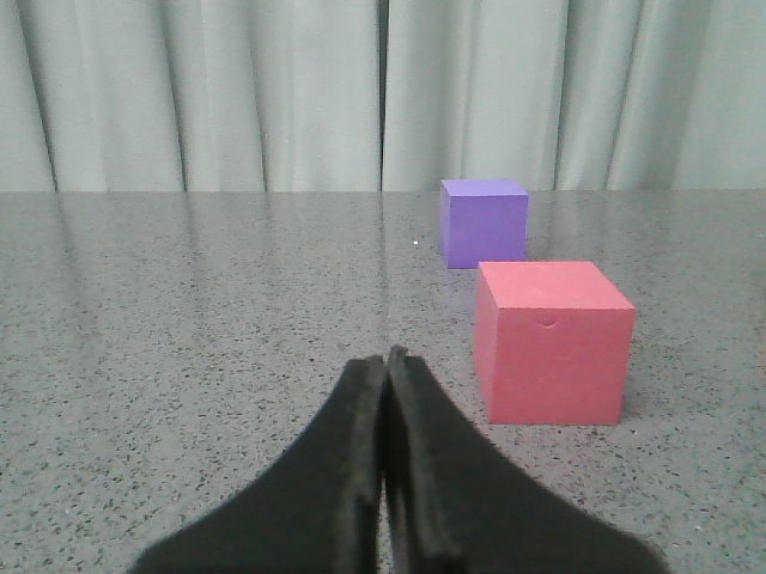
the pinkish-red cube at <554, 322> or the purple cube at <482, 209> farther away = purple cube
the pinkish-red cube at <554, 322> - width (centimeters) = 7.4
d(the purple cube at <482, 209>, the pinkish-red cube at <554, 322>) (centimeters) = 20.4
